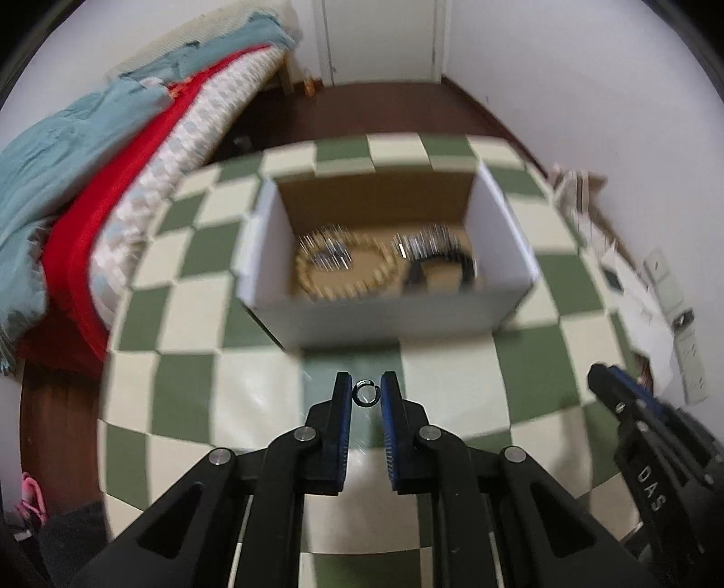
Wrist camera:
The distance of the checkered table @ (452,371) from the white box @ (389,316) is about 6.8cm.
In the real scene, point (212,479) and point (433,247) are separated by 23.5cm, point to point.
From the camera's viewpoint, the farther of point (583,296) and the white box @ (389,316) is point (583,296).
In camera coordinates, the checkered table @ (452,371) has a depth of 19.2cm.
From where the picture was taken, point (212,479) is about 5.0cm away.
Between point (290,325) and point (219,359), the more distant from the lens is point (219,359).
The distance of point (583,385) from point (219,359) is about 30.7cm.
